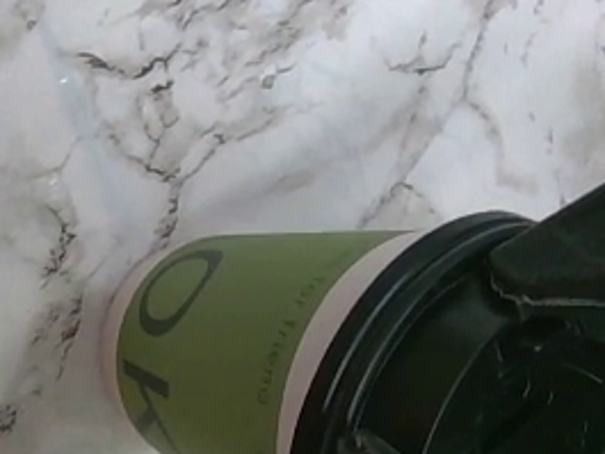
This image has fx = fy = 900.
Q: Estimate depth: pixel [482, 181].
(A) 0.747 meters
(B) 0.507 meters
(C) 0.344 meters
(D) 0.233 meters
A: (C)
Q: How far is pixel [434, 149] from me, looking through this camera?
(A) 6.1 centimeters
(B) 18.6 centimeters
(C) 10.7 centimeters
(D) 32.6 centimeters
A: (D)
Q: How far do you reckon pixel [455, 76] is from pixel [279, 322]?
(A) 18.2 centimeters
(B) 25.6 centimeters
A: (A)
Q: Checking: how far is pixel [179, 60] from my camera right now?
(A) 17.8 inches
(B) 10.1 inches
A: (B)
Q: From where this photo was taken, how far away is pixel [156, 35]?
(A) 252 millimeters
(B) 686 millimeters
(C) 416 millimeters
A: (A)
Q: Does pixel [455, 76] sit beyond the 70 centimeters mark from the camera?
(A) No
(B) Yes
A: (A)
